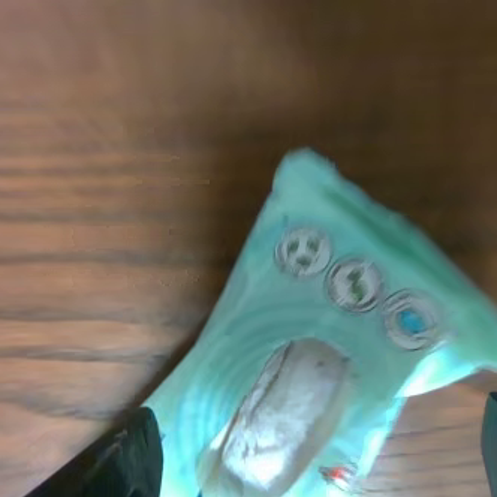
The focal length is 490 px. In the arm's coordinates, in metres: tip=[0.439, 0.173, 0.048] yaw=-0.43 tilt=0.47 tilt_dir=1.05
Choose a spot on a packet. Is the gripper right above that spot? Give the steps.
Packet: at (352, 322)
Where the gripper would land: (304, 407)
Error right in the picture ≈ 0.012 m
Error up in the picture ≈ 0.021 m
Picture right, in the arm's axes = (cos(yaw), sin(yaw)) = (cos(-0.43), sin(-0.43)) = (0.909, -0.417)
Picture up, in the arm's axes = (-sin(yaw), cos(yaw)) = (0.417, 0.909)
Move = error right × picture right + error up × picture up = 0.012 × (0.909, -0.417) + 0.021 × (0.417, 0.909) = (0.020, 0.014) m
New position = tip + move = (0.439, 0.173) + (0.020, 0.014) = (0.459, 0.187) m
Distance to move = √(0.020² + 0.014²) = 0.024 m
Lined up (within 0.02 m)? 0.024 ≥ 0.02, so no
